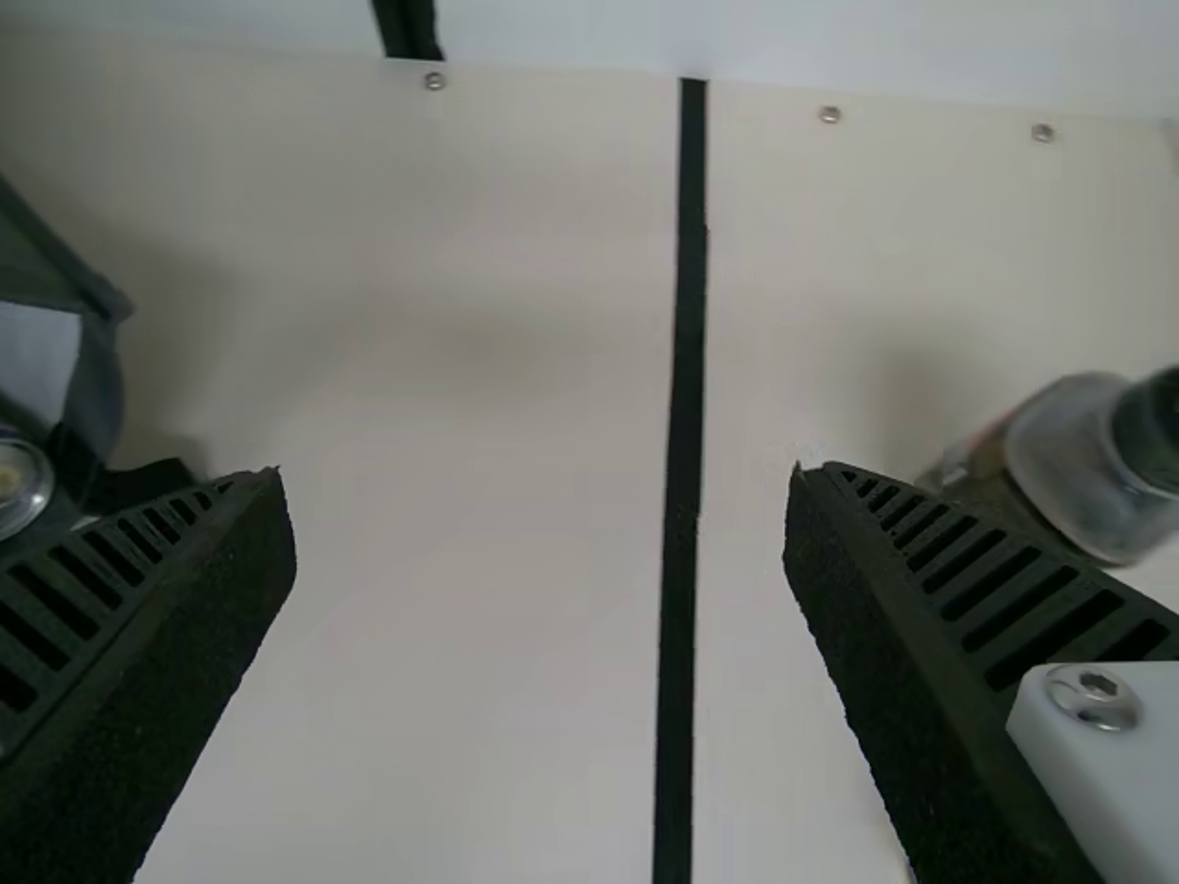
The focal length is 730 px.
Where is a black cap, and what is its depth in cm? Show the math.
Pixel: (1144, 424)
Edge pixels: (1144, 380), (1144, 479)
Apparent span = 479 - 380 = 99 px
Physical span ~ 3.2 cm
Distance = focal length * physical span / apparent span = 730 * 3.2 / 99 = 23.6 cm
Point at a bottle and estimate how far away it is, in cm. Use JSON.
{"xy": [1078, 468], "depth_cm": 24.7}
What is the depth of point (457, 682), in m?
0.34
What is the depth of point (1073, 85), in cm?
45.6
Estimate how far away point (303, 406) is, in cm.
38.8
